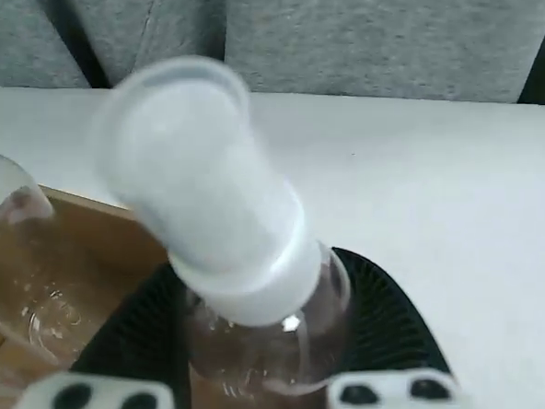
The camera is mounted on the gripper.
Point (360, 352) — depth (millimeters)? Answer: About 87 millimeters.
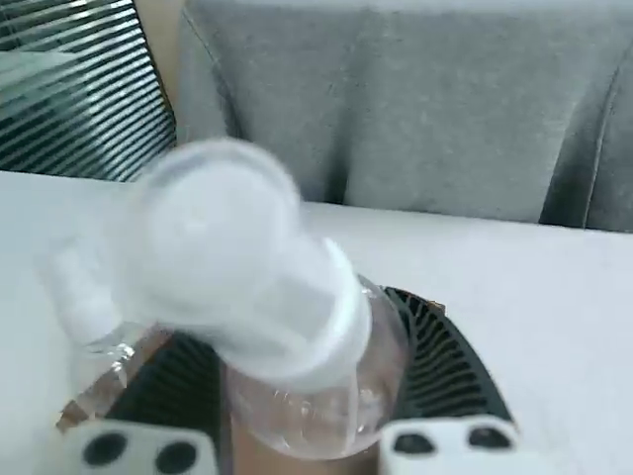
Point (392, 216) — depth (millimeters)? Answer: About 475 millimeters.
